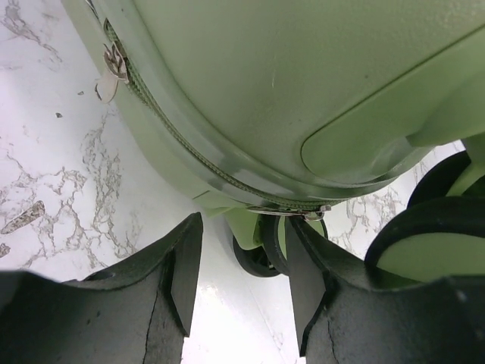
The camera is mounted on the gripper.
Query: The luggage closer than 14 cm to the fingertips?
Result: Yep
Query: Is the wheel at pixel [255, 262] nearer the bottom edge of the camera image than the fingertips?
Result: Yep
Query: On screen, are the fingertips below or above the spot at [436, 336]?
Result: Above
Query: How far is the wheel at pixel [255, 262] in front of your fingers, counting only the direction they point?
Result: About 1.4 cm
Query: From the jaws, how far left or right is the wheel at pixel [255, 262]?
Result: Right by 0.8 cm
